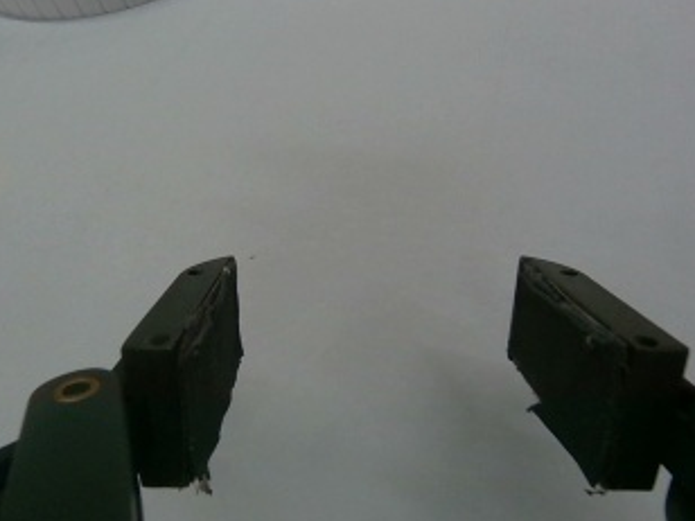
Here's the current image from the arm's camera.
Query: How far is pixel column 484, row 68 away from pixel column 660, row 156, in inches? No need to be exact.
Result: Approximately 3 in.
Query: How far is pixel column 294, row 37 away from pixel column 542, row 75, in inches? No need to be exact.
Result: Approximately 4 in.
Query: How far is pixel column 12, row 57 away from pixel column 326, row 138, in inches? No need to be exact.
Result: Approximately 6 in.
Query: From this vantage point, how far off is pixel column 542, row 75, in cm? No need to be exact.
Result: Approximately 18 cm.
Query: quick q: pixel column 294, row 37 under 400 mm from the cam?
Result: Yes.
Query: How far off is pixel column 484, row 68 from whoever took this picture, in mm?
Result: Approximately 185 mm.
